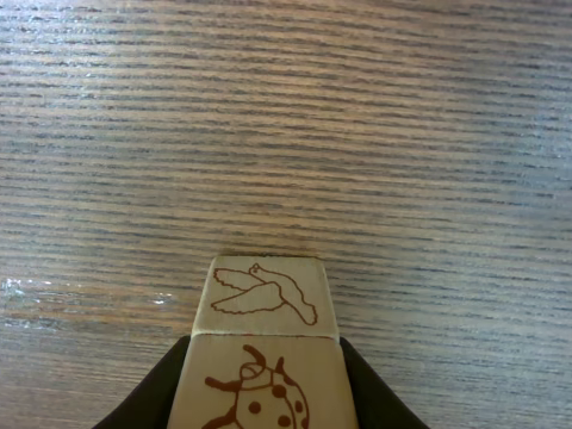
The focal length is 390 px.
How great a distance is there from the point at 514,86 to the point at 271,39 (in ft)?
0.177

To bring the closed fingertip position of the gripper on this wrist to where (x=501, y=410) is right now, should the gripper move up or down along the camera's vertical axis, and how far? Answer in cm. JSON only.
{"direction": "down", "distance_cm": 2.9}

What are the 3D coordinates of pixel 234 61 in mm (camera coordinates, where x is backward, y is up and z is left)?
(-84, 33, 11)

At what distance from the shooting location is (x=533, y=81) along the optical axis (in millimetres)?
86

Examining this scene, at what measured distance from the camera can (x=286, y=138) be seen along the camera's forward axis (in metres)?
0.091

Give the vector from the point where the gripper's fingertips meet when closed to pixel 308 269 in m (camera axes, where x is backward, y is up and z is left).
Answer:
(-0.003, 0.021, -0.011)

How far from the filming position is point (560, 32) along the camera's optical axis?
82 mm

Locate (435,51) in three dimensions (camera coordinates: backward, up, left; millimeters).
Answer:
(-83, 35, -32)

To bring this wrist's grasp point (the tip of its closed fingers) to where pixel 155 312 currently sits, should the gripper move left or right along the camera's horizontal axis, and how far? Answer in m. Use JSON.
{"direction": "left", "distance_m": 0.033}

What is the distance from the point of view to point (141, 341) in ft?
0.382

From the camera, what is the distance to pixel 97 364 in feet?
0.394

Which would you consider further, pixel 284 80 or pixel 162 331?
pixel 162 331

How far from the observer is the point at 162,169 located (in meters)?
0.094

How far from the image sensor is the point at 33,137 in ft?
0.295

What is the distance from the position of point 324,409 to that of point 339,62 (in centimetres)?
6.8

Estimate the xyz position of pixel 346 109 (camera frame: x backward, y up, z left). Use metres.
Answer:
(-0.088, 0.024, -0.013)

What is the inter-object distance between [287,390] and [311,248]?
0.143 feet

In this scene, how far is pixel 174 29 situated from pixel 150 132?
0.078ft

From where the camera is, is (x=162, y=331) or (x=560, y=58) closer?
(x=560, y=58)

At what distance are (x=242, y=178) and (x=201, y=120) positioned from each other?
0.017 meters

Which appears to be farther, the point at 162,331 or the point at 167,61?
the point at 162,331

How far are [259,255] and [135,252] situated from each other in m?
0.034

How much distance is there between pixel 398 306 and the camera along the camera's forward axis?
0.111 meters

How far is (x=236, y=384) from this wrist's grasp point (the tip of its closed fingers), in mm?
29

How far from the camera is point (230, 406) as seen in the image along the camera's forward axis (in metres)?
0.063
